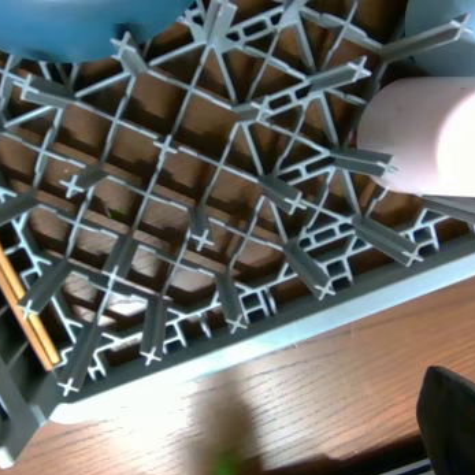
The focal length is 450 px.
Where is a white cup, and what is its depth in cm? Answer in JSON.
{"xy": [460, 127], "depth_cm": 21.4}
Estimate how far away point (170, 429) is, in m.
0.377
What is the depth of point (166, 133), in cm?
31.1
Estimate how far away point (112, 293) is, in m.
0.337
